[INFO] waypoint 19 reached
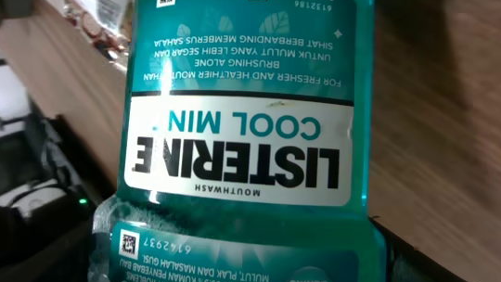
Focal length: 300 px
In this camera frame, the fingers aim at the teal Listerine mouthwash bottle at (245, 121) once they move up.
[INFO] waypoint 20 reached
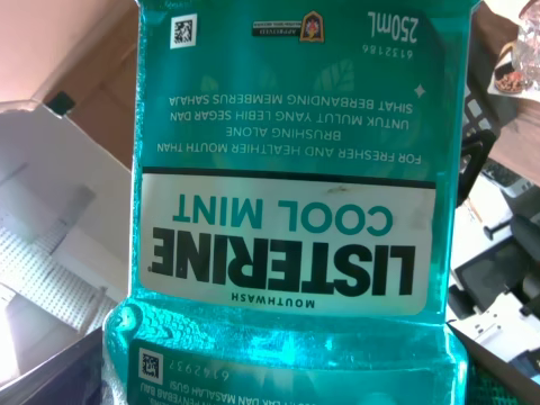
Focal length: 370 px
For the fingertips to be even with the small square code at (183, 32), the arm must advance 0.9 cm.
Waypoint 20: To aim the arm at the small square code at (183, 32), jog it 1.9 cm left and 7.2 cm up.
